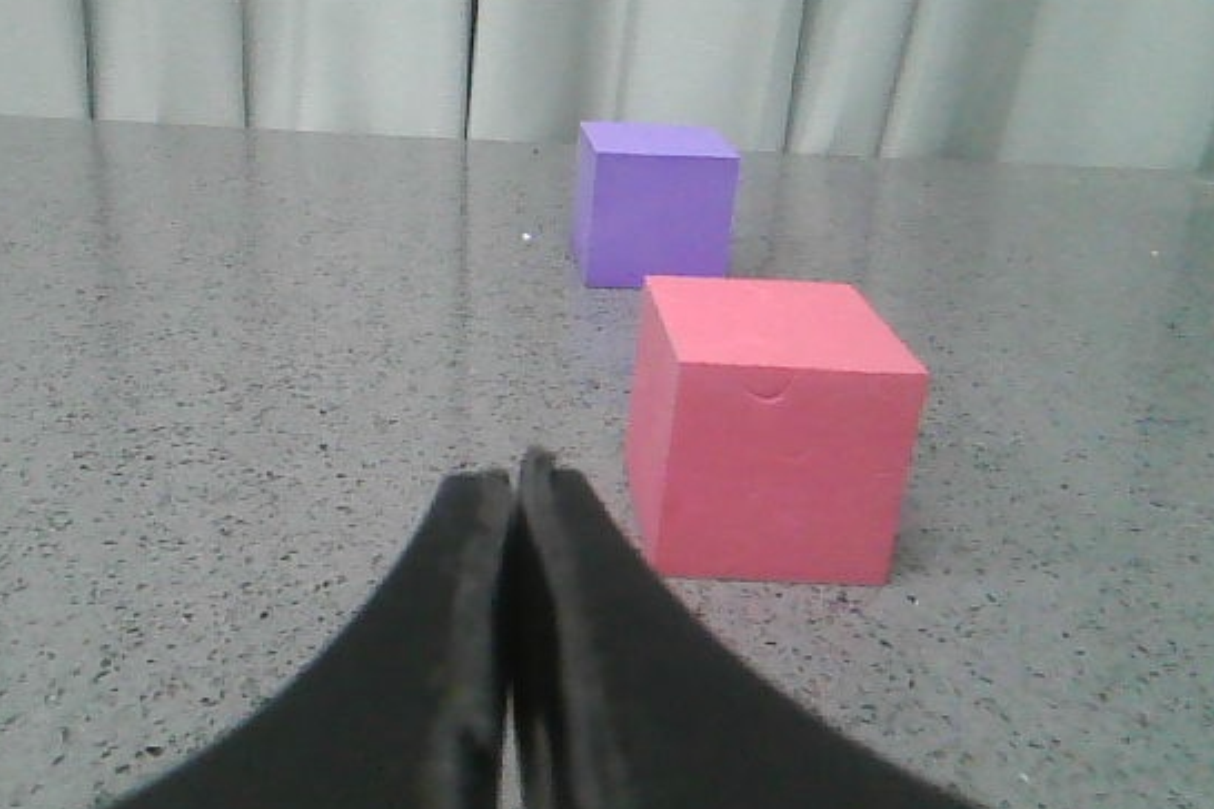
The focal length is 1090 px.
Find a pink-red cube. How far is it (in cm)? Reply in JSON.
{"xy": [779, 394], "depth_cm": 25.6}
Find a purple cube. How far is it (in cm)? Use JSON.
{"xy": [654, 201], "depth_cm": 45.6}
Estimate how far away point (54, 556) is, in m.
0.27
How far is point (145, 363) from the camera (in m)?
0.38
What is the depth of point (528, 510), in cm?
10.9
